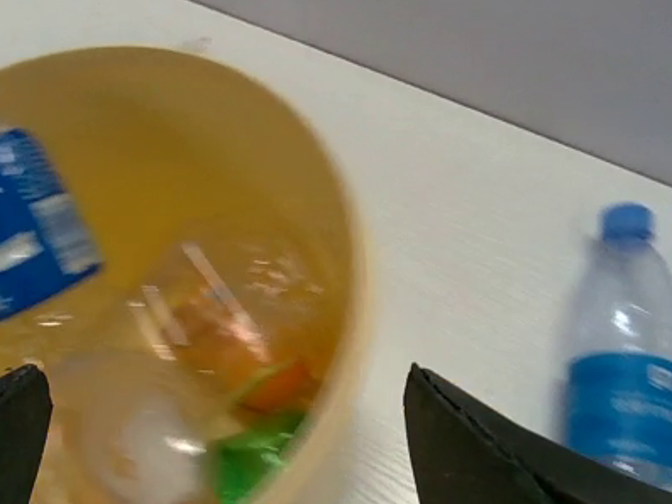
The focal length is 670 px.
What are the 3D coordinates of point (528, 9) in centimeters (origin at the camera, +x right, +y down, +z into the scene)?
(12.8, -16.3, 48.0)

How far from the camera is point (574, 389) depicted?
412mm

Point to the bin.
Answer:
[342,290]

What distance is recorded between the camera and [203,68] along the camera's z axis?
28.6 centimetres

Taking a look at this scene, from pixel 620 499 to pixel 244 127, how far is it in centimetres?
24.0

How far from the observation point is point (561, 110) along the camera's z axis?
531mm

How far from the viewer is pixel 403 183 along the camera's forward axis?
1.779 feet

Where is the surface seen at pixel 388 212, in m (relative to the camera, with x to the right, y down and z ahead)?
(0.039, -0.030, 0.529)

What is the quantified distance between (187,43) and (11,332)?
439 mm

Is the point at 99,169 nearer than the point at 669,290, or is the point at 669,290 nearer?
the point at 99,169

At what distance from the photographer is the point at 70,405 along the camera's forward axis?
9.82 inches

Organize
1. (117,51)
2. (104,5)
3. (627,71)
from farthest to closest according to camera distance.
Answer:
(104,5) → (627,71) → (117,51)

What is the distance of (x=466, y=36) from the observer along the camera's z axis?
1.724ft

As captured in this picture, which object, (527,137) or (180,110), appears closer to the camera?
(180,110)

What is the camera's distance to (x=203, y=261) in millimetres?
327

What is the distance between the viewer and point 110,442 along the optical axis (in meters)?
0.239

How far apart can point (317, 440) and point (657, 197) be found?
1.347 ft

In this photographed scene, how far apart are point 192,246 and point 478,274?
0.242m
